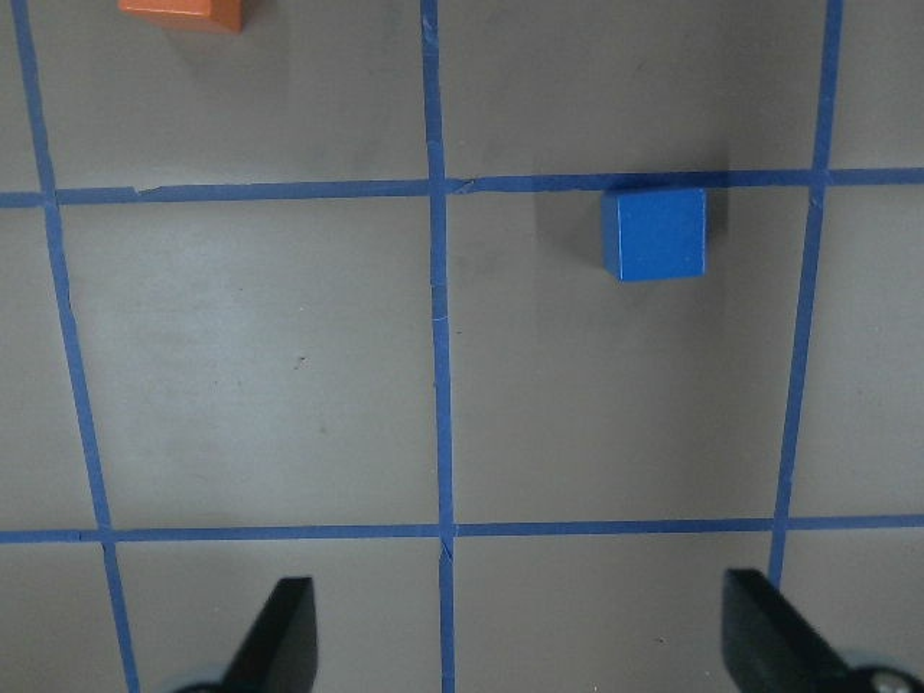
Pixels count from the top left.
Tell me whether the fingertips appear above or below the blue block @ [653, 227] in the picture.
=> below
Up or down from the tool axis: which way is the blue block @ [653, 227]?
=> up
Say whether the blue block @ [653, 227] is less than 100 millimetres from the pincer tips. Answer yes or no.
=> no
